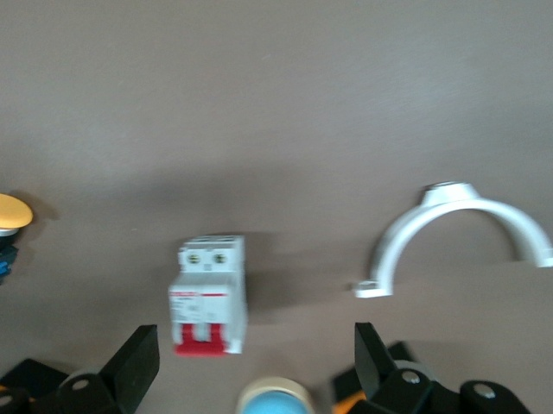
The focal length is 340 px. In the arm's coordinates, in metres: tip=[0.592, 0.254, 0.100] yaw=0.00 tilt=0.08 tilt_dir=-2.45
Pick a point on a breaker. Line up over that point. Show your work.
Breaker: at (208, 291)
Going straight down, the gripper lands at: (271, 262)
Offset right in the image ≈ -0.034 m
Offset up in the image ≈ 0.001 m
Image right, in the arm's axes = (cos(yaw), sin(yaw)) = (cos(0.00), sin(0.00)) = (1.000, 0.000)
Image up, in the arm's axes = (-sin(yaw), cos(yaw)) = (0.000, 1.000)
Move = offset right * image right + offset up * image up = -0.034 * (1.000, 0.000) + 0.001 * (0.000, 1.000) = (-0.034, 0.001) m
Target = tip + move = (0.592, 0.254) + (-0.034, 0.001) = (0.558, 0.255) m
Length of the move = sqrt((-0.034)^2 + 0.001^2) = 0.034 m
Lined up before the move (within 0.02 m)? 0.034 >= 0.02, so no
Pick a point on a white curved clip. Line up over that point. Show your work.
White curved clip: at (444, 197)
Going straight down, the gripper lands at: (271, 262)
Offset right in the image ≈ 0.124 m
Offset up in the image ≈ 0.052 m
Image right, in the arm's axes = (cos(yaw), sin(yaw)) = (cos(0.00), sin(0.00)) = (1.000, 0.000)
Image up, in the arm's axes = (-sin(yaw), cos(yaw)) = (0.000, 1.000)
Move = offset right * image right + offset up * image up = 0.124 * (1.000, 0.000) + 0.052 * (0.000, 1.000) = (0.124, 0.052) m
Target = tip + move = (0.592, 0.254) + (0.124, 0.052) = (0.716, 0.306) m
Length of the move = sqrt(0.124^2 + 0.052^2) = 0.134 m
Lined up before the move (within 0.02 m)? 0.134 >= 0.02, so no
